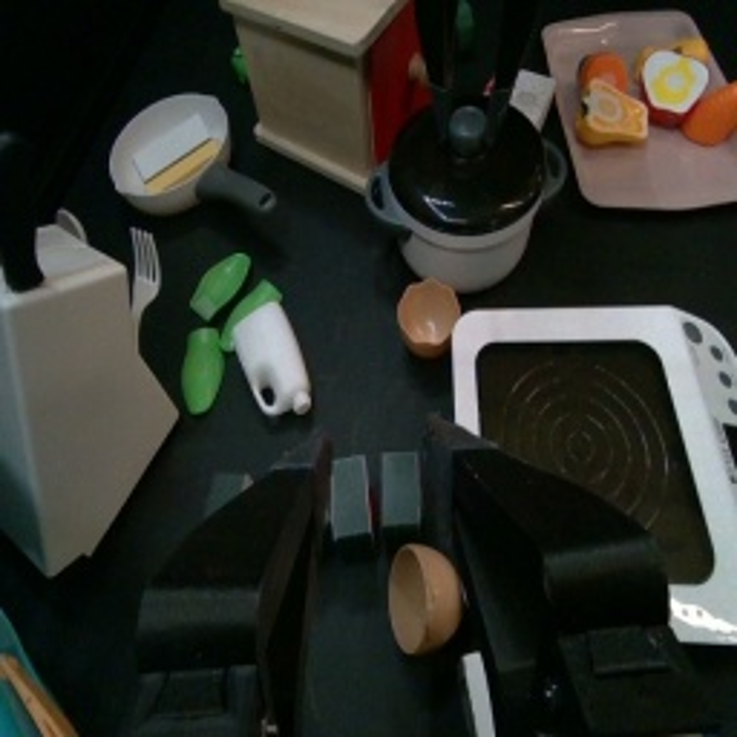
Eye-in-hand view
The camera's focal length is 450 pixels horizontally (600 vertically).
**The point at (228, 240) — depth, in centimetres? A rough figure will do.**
39 cm

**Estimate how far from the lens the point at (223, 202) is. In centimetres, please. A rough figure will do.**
41 cm

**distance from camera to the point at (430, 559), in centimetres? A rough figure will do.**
23 cm

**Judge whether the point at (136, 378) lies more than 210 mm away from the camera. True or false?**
True

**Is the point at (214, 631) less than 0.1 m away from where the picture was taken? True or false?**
True

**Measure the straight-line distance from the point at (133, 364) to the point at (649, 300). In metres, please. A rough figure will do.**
0.34 m

